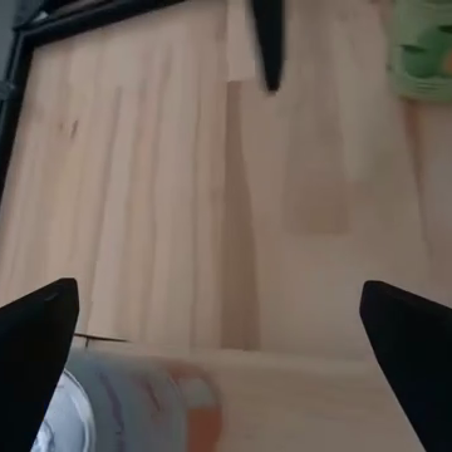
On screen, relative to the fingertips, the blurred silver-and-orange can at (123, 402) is lower.
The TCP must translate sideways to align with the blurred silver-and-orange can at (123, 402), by 3.6 centimetres left.
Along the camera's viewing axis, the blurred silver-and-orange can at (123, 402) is 16.2 centimetres out.
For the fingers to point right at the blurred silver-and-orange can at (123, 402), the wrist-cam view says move down.
